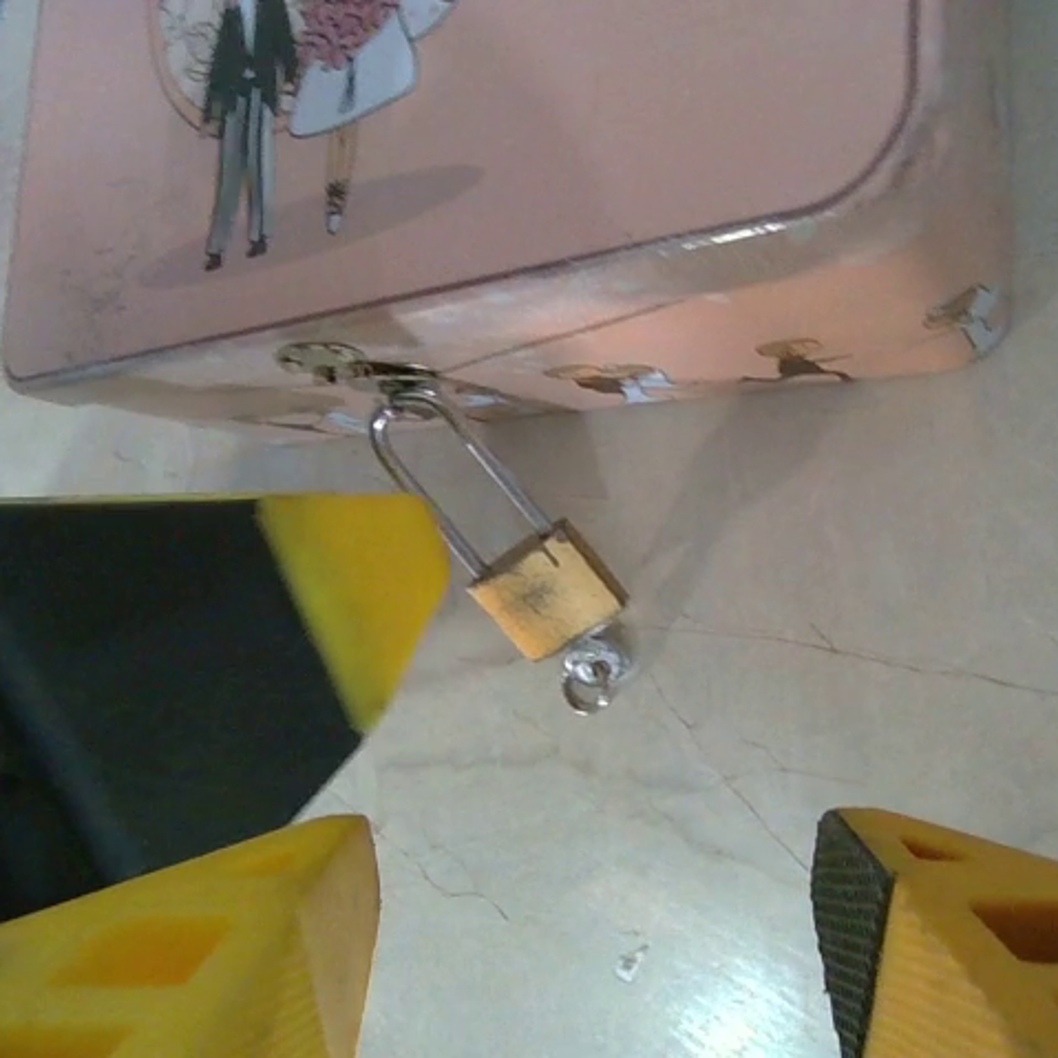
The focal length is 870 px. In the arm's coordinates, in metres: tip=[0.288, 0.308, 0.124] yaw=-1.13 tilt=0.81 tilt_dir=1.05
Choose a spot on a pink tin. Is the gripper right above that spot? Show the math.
Pink tin: pixel (575, 204)
Where the gripper would land: (859, 771)
Offset right in the picture: about -0.016 m
Offset up in the picture: about 0.093 m
Picture right, in the arm's axes = (cos(yaw), sin(yaw)) = (cos(-1.13), sin(-1.13)) = (0.427, -0.904)
Picture up, in the arm's axes = (-sin(yaw), cos(yaw)) = (0.904, 0.427)
Move = offset right * picture right + offset up * picture up = -0.016 * (0.427, -0.904) + 0.093 * (0.904, 0.427) = (0.077, 0.054) m
Target = tip + move = (0.288, 0.308) + (0.077, 0.054) = (0.365, 0.362) m
Distance to move = sqrt(0.077^2 + 0.054^2) = 0.094 m
Lined up (within 0.02 m)? 0.094 >= 0.02, so no
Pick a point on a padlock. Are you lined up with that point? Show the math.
Padlock: pixel (551, 590)
Where the gripper would land: (859, 771)
Offset right in the picture: about -0.063 m
Offset up in the picture: about 0.041 m
Picture right, in the arm's axes = (cos(yaw), sin(yaw)) = (cos(-1.13), sin(-1.13)) = (0.427, -0.904)
Picture up, in the arm's axes = (-sin(yaw), cos(yaw)) = (0.904, 0.427)
Move = offset right * picture right + offset up * picture up = -0.063 * (0.427, -0.904) + 0.041 * (0.904, 0.427) = (0.010, 0.074) m
Target = tip + move = (0.288, 0.308) + (0.010, 0.074) = (0.298, 0.382) m
Distance to move = sqrt(0.010^2 + 0.074^2) = 0.075 m
Lined up (within 0.02 m)? 0.075 >= 0.02, so no
